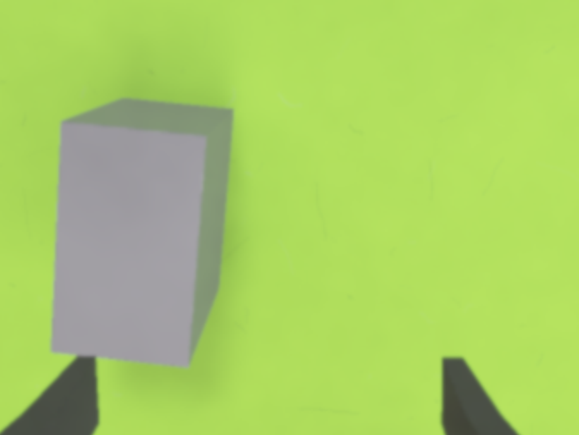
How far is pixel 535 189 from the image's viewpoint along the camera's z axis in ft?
0.89

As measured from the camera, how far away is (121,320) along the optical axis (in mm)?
219

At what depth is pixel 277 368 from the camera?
0.29m

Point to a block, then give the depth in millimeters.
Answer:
[140,229], 212 millimeters

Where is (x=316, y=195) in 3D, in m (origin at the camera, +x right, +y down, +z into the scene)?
(0.010, -0.009, 0.274)

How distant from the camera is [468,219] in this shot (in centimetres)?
27.4

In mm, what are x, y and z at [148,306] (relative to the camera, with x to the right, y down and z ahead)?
(-41, 26, 218)

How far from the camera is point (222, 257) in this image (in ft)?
0.93

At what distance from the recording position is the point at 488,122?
265 mm

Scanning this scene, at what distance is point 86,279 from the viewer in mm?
216

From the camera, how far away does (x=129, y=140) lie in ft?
0.67
